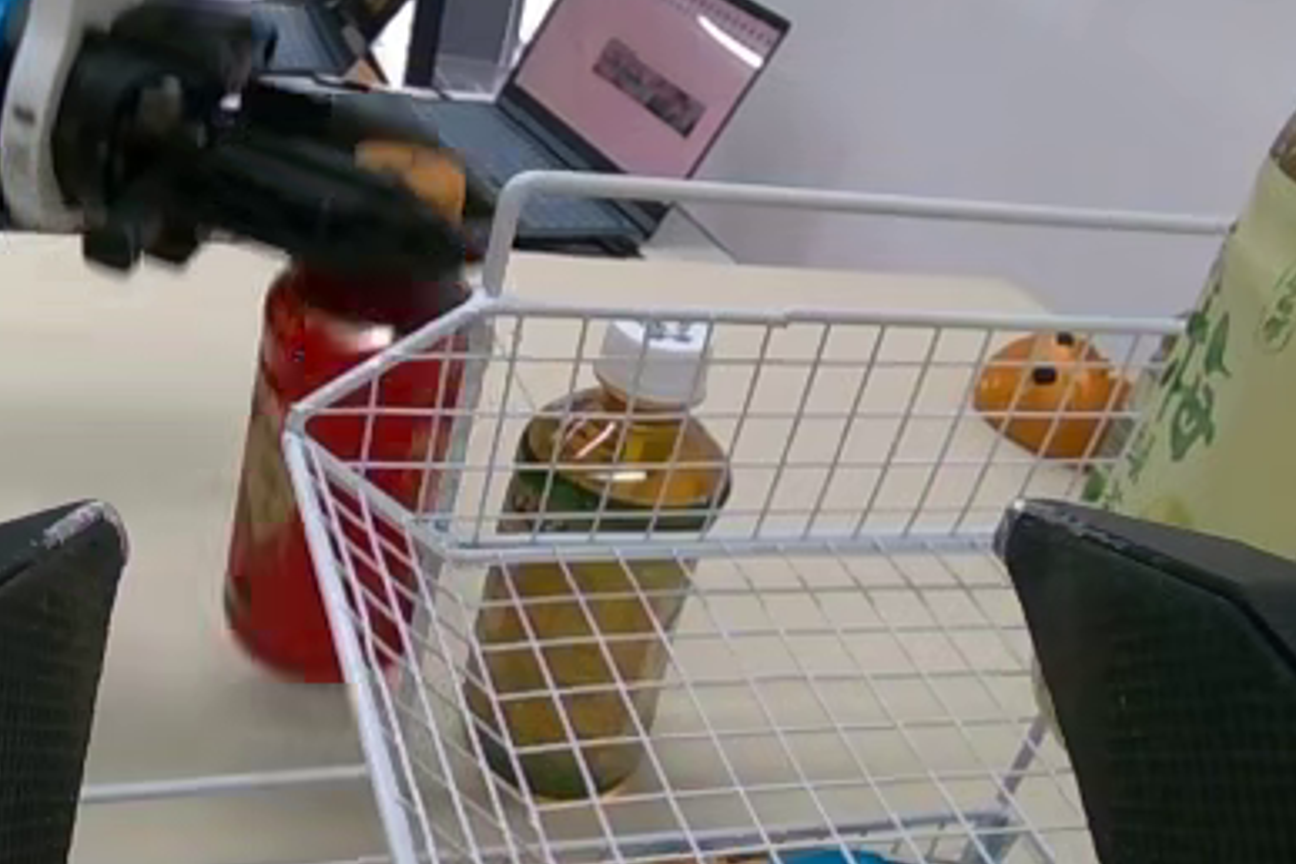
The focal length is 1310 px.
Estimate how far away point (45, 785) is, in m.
0.083
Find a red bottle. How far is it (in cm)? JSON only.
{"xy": [326, 323], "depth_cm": 34.5}
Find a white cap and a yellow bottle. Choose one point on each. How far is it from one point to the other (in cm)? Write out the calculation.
White cap: at (654, 363), depth ≈ 34.2 cm
Yellow bottle: at (617, 457), depth ≈ 35.4 cm
Offset in the image plane ≈ 2.6 cm
Depth offset = 35.4 - 34.2 = 1.2 cm
Distance = sqrt(offset in the image plane^2 + depth offset^2) = sqrt(2.6^2 + 1.2^2) = 2.9 cm
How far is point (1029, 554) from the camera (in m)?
0.102
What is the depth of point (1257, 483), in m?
0.197
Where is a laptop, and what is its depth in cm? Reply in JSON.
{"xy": [648, 55], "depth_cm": 114.0}
